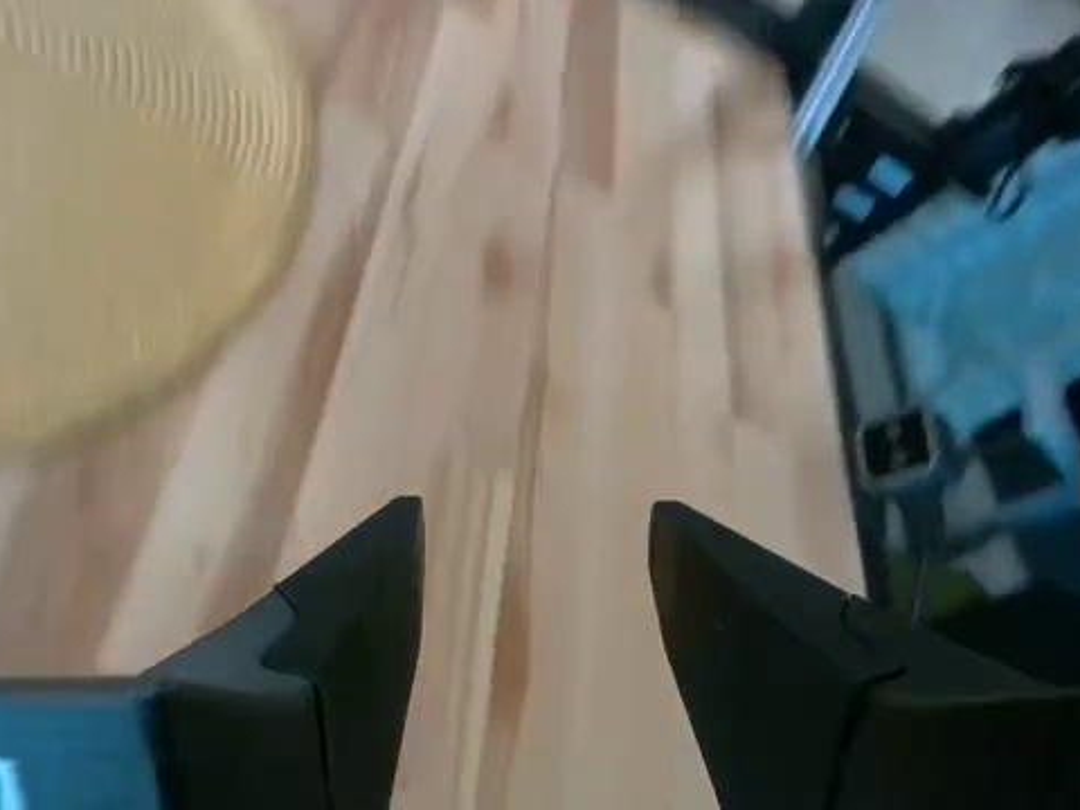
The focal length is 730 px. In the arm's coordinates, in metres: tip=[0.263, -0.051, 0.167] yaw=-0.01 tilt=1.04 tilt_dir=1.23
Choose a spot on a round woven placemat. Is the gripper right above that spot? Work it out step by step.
Round woven placemat: pixel (37, 154)
Spot straight below the gripper: (264, 731)
Gap right in the picture ~ -0.124 m
Gap up in the picture ~ 0.186 m
Picture right, in the arm's axes = (cos(yaw), sin(yaw)) = (cos(-0.01), sin(-0.01)) = (1.000, -0.010)
Picture up, in the arm's axes = (-sin(yaw), cos(yaw)) = (0.010, 1.000)
Move = gap right * picture right + gap up * picture up = -0.124 * (1.000, -0.010) + 0.186 * (0.010, 1.000) = (-0.122, 0.187) m
Goal = tip + move = (0.263, -0.051) + (-0.122, 0.187) = (0.141, 0.136) m
Distance to move = sqrt((-0.122)**2 + 0.187**2) = 0.223 m
Lined up (within 0.02 m)? 0.223 >= 0.02, so no
